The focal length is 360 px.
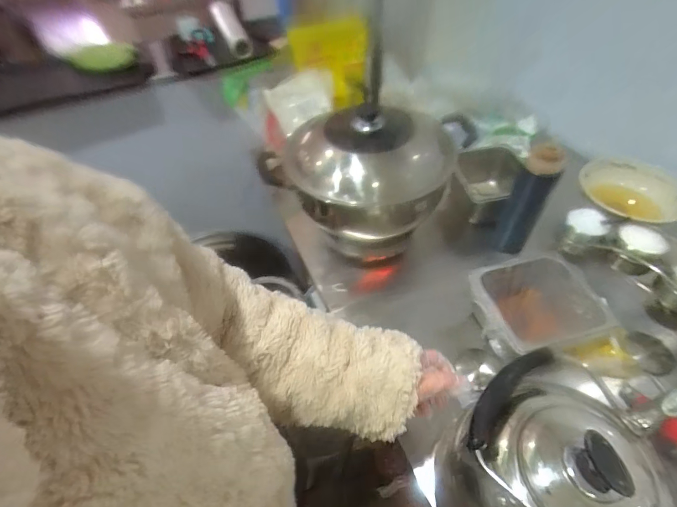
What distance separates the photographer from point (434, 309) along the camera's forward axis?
890 millimetres

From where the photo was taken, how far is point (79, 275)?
18.2cm

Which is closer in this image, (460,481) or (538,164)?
(460,481)

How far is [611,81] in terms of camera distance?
1.094 m

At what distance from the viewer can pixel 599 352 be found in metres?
0.565

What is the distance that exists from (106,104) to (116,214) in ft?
3.800

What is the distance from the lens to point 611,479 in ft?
1.082

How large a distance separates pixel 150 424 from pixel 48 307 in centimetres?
6.9

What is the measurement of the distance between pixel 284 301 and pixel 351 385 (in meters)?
0.114

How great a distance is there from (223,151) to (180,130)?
0.144 meters

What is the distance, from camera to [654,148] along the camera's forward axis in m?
1.199

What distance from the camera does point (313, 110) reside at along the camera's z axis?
0.940m

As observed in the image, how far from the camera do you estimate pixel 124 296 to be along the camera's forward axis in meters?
0.193

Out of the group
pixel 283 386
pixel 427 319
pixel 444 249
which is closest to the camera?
pixel 283 386

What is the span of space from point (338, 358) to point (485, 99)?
3.585 ft

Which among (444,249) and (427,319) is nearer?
(444,249)

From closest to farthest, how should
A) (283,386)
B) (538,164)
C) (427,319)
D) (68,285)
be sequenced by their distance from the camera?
(68,285) < (283,386) < (538,164) < (427,319)

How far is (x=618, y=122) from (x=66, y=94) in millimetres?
1784

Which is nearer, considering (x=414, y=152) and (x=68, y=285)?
(x=68, y=285)

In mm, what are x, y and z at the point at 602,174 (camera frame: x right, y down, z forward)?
(576, -172, 793)

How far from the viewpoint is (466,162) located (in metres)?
0.848

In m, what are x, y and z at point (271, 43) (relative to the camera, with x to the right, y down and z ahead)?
(-0.179, -0.561, 0.972)

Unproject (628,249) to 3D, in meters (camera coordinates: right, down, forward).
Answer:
(0.491, -0.007, 0.615)
